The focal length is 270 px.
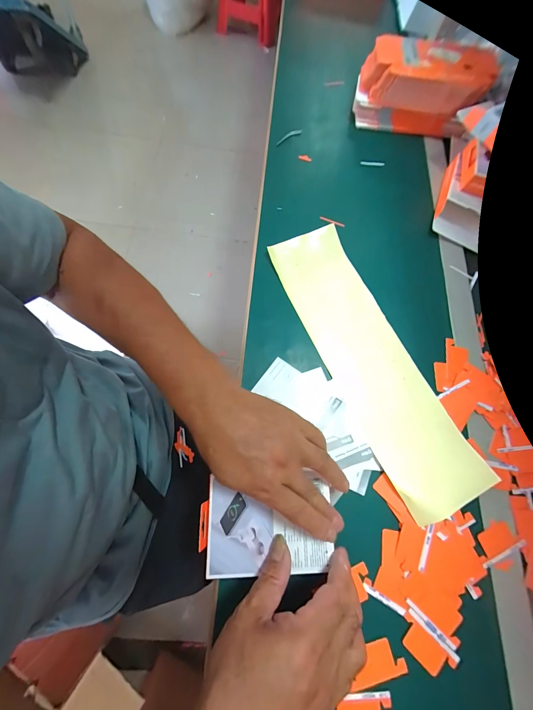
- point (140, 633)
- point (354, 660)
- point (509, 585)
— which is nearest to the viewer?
point (354, 660)

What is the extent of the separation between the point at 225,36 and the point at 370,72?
233.3 centimetres

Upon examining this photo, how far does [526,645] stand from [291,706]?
27.7 cm

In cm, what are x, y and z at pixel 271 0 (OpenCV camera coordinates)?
(2.8, -209.6, 159.7)

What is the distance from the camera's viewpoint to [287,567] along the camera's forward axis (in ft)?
0.806

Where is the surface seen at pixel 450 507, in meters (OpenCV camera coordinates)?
(0.199, 0.165, 0.293)

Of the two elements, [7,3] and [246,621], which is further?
[7,3]

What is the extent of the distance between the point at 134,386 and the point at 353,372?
13.08 inches

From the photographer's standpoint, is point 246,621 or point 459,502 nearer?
point 246,621

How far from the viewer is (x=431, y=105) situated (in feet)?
1.515

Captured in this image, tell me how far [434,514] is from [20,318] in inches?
17.86

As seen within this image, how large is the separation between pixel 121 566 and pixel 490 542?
0.449 metres

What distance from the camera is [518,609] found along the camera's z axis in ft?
0.935

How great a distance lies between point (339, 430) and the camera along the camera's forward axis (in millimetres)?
325

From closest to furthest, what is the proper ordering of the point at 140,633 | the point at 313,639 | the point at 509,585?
the point at 313,639
the point at 509,585
the point at 140,633

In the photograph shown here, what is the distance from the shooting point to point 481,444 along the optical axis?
335mm

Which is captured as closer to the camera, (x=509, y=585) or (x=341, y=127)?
(x=509, y=585)

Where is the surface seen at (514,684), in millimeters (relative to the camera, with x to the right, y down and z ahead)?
(250, 332, 272)

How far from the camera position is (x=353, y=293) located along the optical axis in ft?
1.281

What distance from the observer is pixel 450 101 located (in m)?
0.453

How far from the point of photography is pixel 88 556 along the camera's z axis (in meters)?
0.293

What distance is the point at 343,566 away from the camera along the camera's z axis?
245 mm

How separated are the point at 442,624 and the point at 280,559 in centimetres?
18.9
